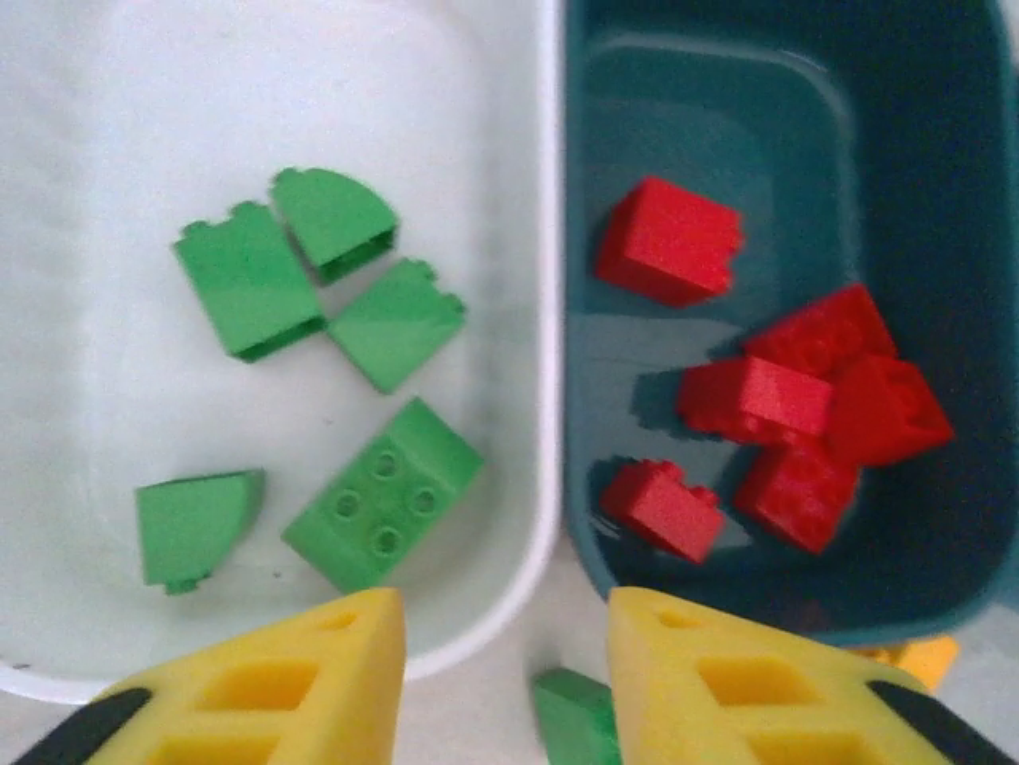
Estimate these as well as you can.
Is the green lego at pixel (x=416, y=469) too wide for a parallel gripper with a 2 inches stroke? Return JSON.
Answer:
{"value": false}
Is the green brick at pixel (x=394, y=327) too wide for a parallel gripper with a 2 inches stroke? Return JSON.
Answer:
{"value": false}
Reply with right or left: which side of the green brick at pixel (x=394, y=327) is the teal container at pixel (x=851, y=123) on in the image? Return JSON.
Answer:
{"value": "right"}
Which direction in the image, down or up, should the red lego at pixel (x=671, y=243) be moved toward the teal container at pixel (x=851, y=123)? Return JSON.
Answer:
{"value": "up"}
